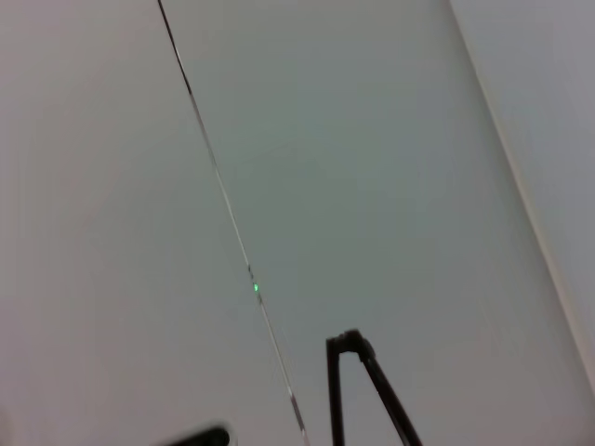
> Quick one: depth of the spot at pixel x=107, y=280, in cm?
71.1
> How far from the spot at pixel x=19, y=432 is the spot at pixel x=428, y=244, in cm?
56.6
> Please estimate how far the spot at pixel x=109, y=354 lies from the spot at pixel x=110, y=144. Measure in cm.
26.5
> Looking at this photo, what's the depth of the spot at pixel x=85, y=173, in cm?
71.8
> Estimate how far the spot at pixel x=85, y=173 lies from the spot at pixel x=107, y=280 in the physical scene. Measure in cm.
13.8
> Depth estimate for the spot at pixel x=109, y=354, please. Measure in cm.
70.5
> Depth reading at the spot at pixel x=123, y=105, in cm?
72.9
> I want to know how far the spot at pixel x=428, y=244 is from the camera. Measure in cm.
76.8
